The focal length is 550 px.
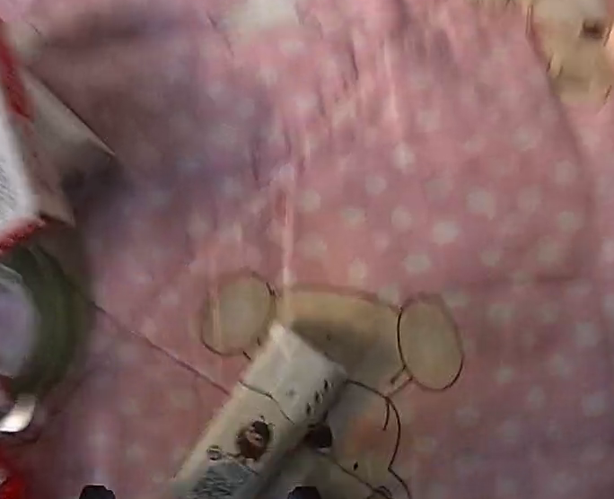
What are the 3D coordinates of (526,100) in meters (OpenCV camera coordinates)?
(0.054, -0.038, 0.125)

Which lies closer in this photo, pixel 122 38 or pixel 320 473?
pixel 320 473

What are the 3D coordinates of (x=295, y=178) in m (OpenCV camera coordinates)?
(-0.002, -0.017, 0.131)

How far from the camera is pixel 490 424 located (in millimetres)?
115

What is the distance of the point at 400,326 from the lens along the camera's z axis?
0.399 ft

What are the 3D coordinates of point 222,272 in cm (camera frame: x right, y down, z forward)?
(-2.0, 0.5, 13.0)

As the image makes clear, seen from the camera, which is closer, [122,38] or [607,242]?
[607,242]

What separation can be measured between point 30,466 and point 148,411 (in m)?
0.041

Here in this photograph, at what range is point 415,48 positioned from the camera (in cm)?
13.1

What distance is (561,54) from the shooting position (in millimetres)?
126

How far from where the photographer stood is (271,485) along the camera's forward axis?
0.392 feet

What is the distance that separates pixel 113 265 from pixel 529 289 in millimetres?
100

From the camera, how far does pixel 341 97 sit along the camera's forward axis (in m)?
0.132

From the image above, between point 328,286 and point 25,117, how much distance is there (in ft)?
0.266

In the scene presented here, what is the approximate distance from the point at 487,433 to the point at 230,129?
3.67 inches

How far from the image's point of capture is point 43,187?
0.364 feet

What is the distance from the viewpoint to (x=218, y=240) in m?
0.131

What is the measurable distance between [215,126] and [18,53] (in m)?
0.076

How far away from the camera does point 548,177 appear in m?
0.122

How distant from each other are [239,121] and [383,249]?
47mm

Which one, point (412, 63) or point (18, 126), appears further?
point (412, 63)
